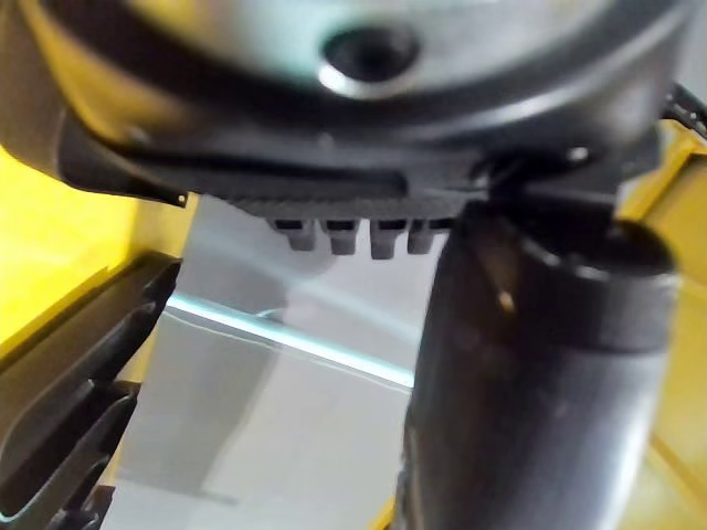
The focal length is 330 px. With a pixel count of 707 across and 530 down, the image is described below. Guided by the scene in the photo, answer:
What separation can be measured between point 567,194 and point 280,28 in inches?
1.82

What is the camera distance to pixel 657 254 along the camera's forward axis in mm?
46

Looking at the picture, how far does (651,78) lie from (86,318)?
344 millimetres

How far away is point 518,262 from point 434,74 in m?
0.028

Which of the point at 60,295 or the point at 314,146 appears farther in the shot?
the point at 60,295

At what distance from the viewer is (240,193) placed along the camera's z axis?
0.061m

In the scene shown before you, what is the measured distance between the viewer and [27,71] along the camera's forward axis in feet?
0.400

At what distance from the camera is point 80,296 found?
27.7cm

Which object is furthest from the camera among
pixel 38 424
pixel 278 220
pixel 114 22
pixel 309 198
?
pixel 38 424

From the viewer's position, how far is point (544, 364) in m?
0.047

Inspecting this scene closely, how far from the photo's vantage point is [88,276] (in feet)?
0.909

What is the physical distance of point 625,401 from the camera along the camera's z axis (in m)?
0.046

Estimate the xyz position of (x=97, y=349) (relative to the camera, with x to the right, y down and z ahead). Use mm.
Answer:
(-208, 51, 254)

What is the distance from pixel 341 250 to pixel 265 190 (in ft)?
0.282

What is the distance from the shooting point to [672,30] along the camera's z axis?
0.039 m

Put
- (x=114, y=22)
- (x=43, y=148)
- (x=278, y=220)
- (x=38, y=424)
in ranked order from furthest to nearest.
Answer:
(x=38, y=424)
(x=43, y=148)
(x=278, y=220)
(x=114, y=22)

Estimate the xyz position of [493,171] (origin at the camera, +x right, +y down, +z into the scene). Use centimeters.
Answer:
(2.0, -1.8, 5.2)

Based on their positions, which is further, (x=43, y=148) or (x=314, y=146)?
(x=43, y=148)

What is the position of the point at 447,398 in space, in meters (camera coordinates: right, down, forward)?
(0.014, 0.020, 0.058)

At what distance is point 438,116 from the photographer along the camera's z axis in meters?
0.046

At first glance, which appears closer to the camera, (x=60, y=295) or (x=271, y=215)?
(x=271, y=215)

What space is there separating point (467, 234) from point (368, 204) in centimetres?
2.1
